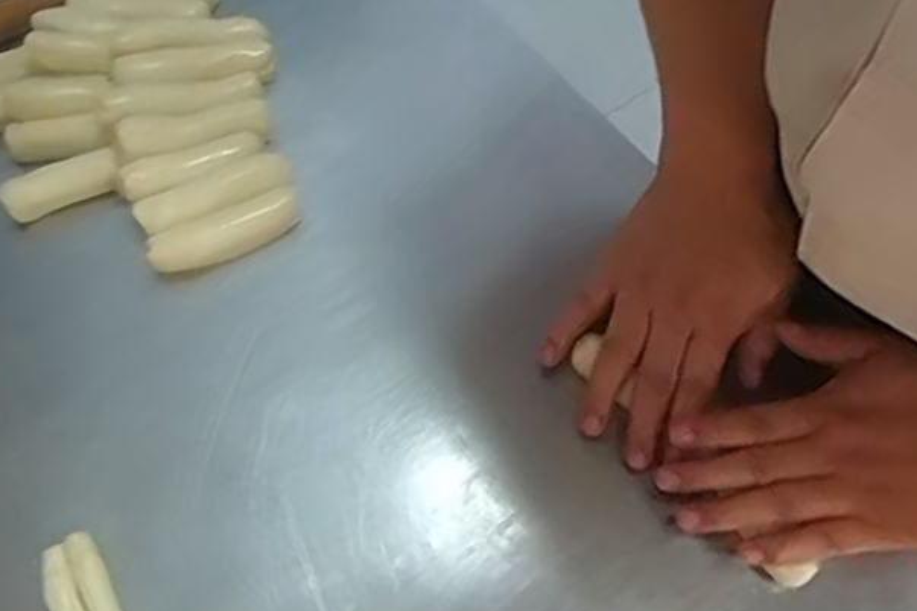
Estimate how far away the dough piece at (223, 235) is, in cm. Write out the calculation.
Edges: (149, 263), (300, 204)
Physical size ≈ 10.8 cm
Size in pixels = √((300 - 149)² + (263 - 204)²) = 162 px
Focal length ≈ 850 px
Distance = focal length · physical size / size in pixels = 850 · 10.8 / 162 = 56.7 cm
